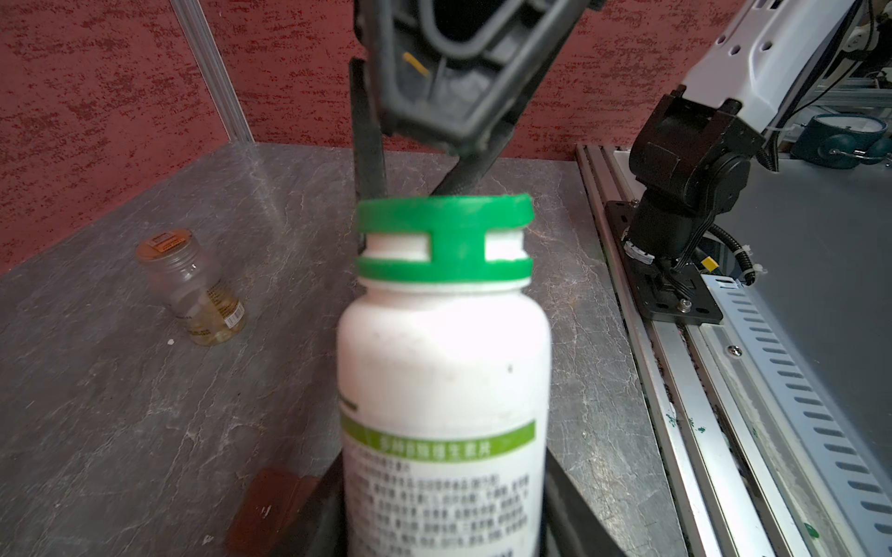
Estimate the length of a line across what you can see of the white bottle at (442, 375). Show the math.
Actual size: about 4.3 cm
Endpoints: (337, 375), (550, 375)
Size in the image = 550 - 337 = 213 px
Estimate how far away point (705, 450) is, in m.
0.223
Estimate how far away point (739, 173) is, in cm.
25.1
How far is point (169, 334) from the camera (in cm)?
30.7
